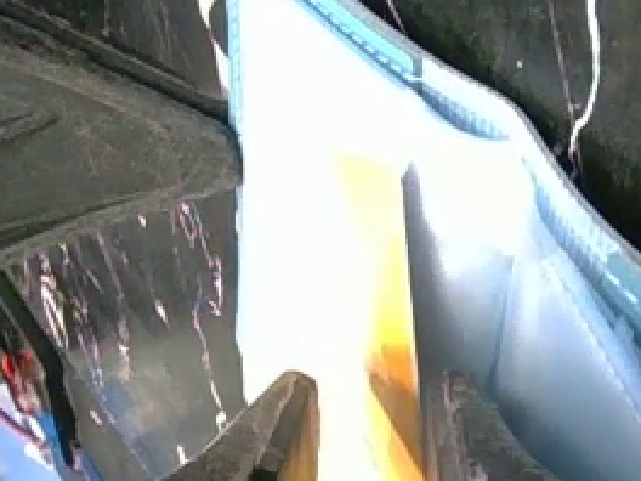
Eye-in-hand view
the point at (6, 336) vs the point at (603, 375) nearer:
point at (603, 375)
dist the pocket at (596, 389) to the point at (535, 30) (inches):
1.7
the pocket at (596, 389) distance from viewpoint (inches):
4.8
estimated 3D distance, the point at (6, 336) to the point at (603, 375) (inches):
18.8
